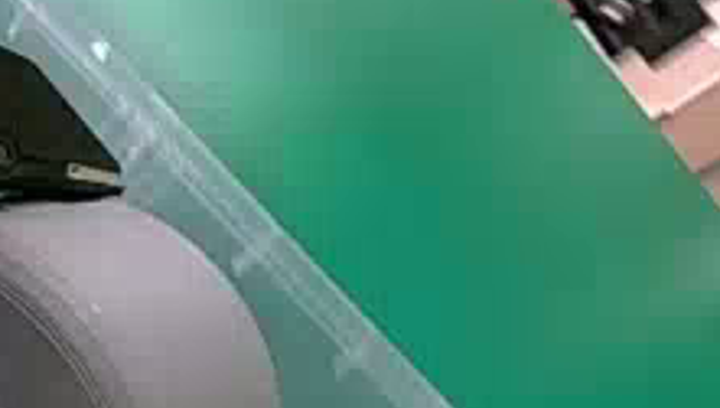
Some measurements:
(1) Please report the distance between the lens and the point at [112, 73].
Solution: 0.219 metres
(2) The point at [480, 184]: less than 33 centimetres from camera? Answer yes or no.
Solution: no
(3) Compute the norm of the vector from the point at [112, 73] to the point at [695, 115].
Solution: 2.162 metres
